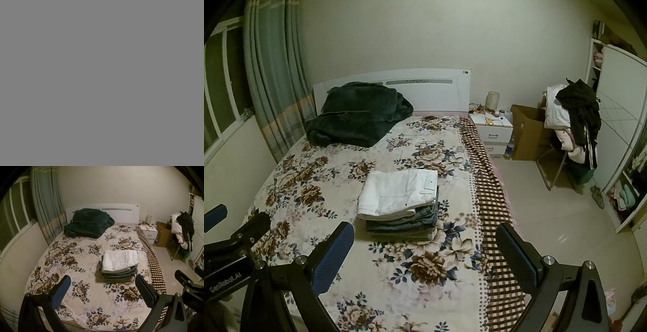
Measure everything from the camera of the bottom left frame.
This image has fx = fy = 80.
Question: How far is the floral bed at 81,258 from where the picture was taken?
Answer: 94.0 cm

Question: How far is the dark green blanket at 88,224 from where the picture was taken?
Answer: 127.7 cm

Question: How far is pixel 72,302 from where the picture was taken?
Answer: 56.5 cm

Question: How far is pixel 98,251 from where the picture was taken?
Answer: 100.8 cm

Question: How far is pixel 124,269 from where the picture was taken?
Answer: 56.5 cm

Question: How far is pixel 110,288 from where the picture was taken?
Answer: 65.3 cm

